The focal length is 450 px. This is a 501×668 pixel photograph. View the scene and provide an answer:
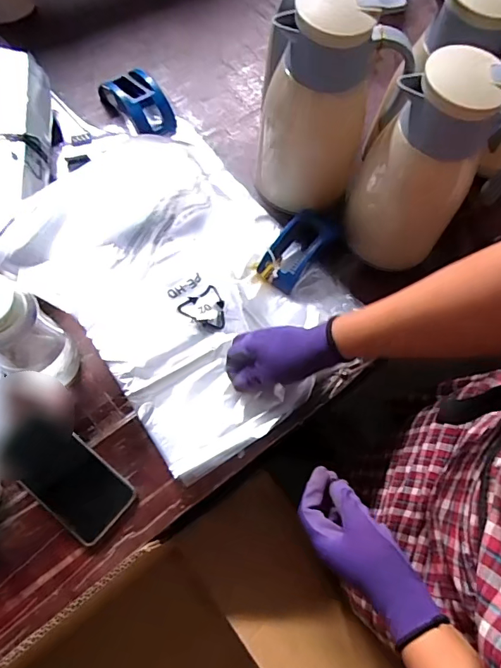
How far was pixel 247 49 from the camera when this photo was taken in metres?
0.859

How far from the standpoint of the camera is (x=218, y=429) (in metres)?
0.537

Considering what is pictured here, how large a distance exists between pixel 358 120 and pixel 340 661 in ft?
2.359

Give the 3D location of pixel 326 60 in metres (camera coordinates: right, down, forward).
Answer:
(0.089, -0.316, 0.546)

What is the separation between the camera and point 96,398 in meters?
0.567

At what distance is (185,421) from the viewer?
0.550m

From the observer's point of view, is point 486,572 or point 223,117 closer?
point 486,572

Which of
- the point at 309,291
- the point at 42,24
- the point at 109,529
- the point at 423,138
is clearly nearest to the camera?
the point at 109,529

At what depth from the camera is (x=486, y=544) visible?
32.7cm

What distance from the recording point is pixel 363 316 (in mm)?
436

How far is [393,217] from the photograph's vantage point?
1.998 feet

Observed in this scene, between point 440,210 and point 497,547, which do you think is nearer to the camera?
point 497,547

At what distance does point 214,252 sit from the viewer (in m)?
0.647

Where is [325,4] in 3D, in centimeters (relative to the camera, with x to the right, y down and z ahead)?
(7.8, -34.1, 49.3)

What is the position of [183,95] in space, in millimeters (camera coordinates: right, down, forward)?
(-113, -400, 794)

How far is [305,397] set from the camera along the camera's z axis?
545 mm

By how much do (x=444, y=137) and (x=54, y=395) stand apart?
559 millimetres

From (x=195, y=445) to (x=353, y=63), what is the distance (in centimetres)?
48.6

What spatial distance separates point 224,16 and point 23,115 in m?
0.469

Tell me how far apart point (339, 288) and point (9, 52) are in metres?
0.586

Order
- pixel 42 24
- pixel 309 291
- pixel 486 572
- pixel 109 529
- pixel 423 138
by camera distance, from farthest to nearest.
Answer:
pixel 42 24, pixel 309 291, pixel 423 138, pixel 109 529, pixel 486 572

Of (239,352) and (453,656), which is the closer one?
(453,656)

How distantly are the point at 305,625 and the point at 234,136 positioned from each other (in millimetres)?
758
